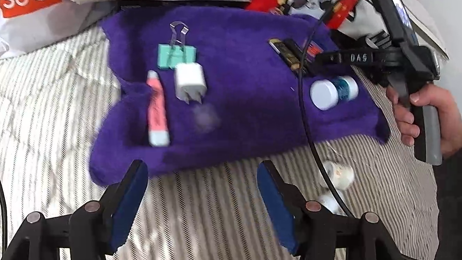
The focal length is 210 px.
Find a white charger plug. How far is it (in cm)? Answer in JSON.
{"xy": [189, 82], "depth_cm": 20.6}
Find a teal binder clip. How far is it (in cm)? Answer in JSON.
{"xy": [176, 55], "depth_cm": 23.9}
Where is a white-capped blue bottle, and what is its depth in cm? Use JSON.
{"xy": [332, 92], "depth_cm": 22.8}
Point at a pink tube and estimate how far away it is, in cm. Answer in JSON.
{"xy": [157, 111], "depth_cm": 19.7}
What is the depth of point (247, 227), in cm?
16.6
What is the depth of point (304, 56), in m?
0.29
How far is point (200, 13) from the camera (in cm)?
27.8
